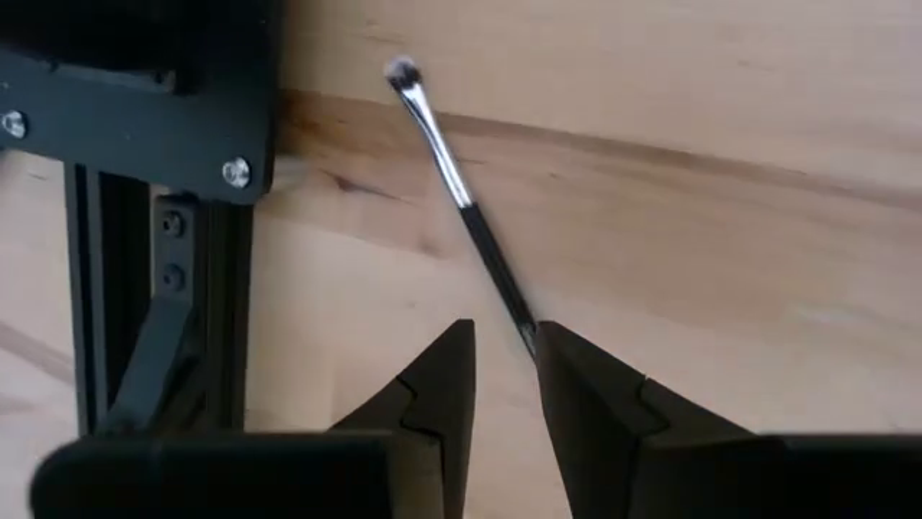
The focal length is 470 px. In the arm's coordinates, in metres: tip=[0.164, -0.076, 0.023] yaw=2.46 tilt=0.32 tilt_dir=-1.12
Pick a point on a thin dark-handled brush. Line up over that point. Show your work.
Thin dark-handled brush: at (405, 78)
Where the gripper would land: (535, 294)
Offset right in the picture ~ -0.043 m
Offset up in the picture ~ 0.068 m
Picture right, in the arm's axes = (cos(yaw), sin(yaw)) = (cos(2.46), sin(2.46)) = (-0.777, 0.630)
Picture up, in the arm's axes = (-sin(yaw), cos(yaw)) = (-0.630, -0.777)
Move = offset right * picture right + offset up * picture up = -0.043 * (-0.777, 0.630) + 0.068 * (-0.630, -0.777) = (-0.009, -0.080) m
Target = tip + move = (0.164, -0.076) + (-0.009, -0.080) = (0.155, -0.156) m
Length of the move = sqrt((-0.009)**2 + (-0.080)**2) = 0.081 m
Lined up to begin with (within 0.02 m)? 0.081 >= 0.02, so no
